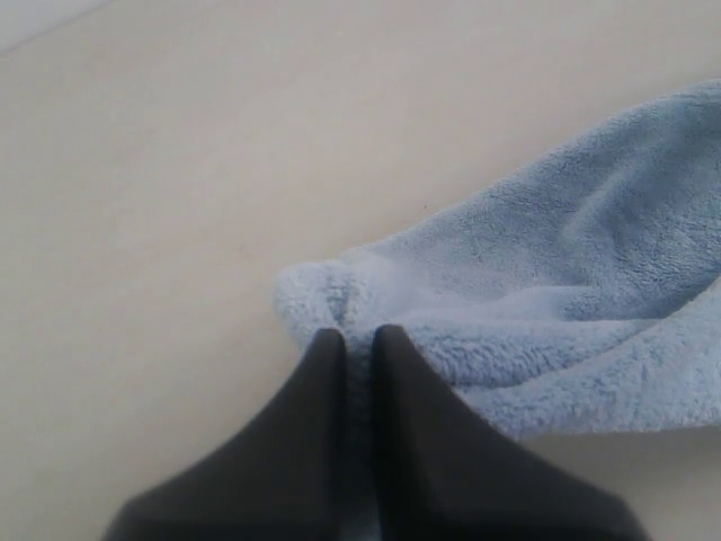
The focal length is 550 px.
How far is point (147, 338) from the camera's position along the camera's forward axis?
1.267 ft

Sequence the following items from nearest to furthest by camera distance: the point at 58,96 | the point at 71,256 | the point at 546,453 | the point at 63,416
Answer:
the point at 546,453 → the point at 63,416 → the point at 71,256 → the point at 58,96

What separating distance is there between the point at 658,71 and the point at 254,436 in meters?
0.412

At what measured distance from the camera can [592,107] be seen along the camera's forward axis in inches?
15.28

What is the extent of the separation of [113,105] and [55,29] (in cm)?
14.4

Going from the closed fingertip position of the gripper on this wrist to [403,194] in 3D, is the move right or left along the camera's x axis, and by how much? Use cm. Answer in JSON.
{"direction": "right", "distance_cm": 3.1}

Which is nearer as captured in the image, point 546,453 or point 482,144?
point 546,453

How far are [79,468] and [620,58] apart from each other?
45.9 cm

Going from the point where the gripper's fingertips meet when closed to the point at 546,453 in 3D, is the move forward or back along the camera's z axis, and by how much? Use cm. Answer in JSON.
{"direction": "forward", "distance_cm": 17.3}

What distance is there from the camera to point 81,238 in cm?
43.9

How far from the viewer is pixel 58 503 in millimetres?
348

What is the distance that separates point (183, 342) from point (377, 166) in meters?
0.184

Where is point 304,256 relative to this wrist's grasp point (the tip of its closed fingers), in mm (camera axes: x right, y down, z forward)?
(-39, -24, 267)

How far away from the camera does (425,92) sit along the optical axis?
0.426 metres

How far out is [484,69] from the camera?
1.389ft

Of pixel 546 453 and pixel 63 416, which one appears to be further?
pixel 63 416

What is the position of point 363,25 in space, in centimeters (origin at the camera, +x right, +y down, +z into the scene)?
(0.4, -18.7, 47.2)

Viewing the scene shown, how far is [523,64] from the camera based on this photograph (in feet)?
1.368

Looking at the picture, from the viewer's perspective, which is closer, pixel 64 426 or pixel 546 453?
pixel 546 453

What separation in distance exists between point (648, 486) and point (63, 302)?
39.6cm

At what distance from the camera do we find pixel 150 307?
0.397 metres

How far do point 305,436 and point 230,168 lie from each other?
0.384 metres

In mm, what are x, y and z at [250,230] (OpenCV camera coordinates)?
(-79, -11, 406)

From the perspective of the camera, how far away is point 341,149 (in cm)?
42.1

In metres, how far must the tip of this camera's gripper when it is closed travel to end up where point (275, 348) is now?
0.251

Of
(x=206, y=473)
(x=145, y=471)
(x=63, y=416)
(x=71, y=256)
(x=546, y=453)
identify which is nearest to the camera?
(x=206, y=473)

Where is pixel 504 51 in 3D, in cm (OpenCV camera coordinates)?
(11.1, -14.8, 42.6)
